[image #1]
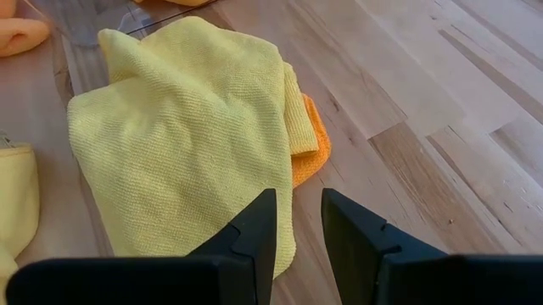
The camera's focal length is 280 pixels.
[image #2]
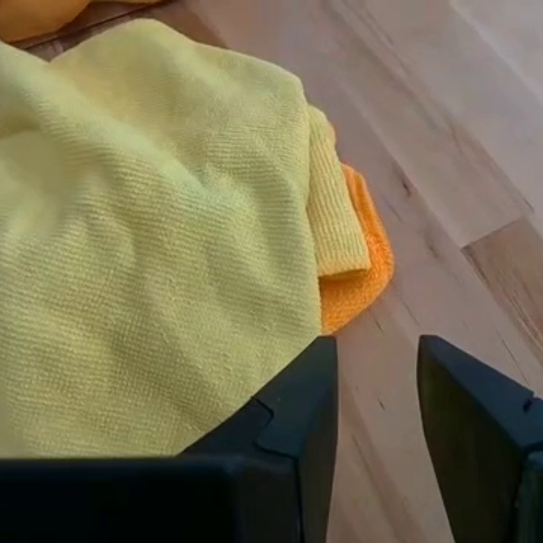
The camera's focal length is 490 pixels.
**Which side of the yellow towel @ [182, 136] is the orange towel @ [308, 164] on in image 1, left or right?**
Right.

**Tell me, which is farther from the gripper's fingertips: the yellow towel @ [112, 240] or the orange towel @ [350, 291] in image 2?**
The yellow towel.

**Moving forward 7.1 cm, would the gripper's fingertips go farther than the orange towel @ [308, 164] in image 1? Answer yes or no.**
No.

